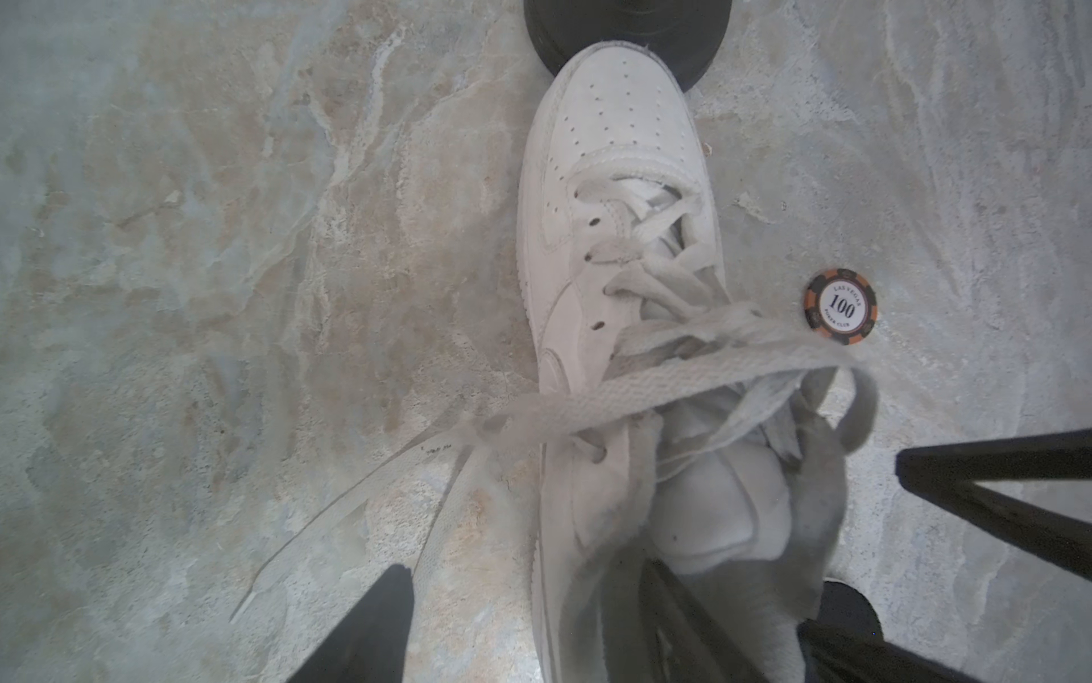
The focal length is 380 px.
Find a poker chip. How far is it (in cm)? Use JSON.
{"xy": [839, 297], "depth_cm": 20.4}
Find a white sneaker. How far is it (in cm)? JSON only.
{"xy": [600, 302], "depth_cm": 12.5}
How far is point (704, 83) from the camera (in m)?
0.207
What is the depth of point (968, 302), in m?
0.209
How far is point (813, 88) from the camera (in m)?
0.212
